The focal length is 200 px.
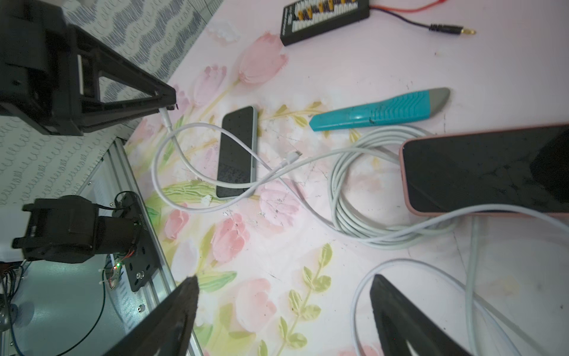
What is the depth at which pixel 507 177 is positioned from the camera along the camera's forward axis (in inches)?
7.10

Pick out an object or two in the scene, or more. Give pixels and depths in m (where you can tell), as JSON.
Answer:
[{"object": "pink-cased phone", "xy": [487, 172], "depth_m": 0.187}, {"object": "white charging cable", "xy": [172, 138]}]

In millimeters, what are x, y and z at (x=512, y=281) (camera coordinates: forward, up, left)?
(169, -85, -197)

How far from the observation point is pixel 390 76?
26.2 centimetres

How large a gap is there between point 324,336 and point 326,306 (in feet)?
0.093

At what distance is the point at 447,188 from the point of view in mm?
193

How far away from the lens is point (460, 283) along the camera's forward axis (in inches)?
7.21

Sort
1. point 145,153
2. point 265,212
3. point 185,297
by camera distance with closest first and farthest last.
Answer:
point 185,297 < point 265,212 < point 145,153

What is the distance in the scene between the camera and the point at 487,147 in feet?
0.627

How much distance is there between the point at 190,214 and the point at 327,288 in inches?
10.23

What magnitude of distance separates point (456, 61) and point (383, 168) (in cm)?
14.3

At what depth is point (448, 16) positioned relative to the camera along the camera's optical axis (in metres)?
0.248

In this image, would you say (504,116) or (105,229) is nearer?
(504,116)

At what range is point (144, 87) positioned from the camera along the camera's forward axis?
0.626 ft

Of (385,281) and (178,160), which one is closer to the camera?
(385,281)

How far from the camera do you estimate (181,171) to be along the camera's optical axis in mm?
402

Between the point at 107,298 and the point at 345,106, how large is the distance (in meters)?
0.549

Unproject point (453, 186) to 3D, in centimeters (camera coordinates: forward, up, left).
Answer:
(19.3, -1.1, -16.7)
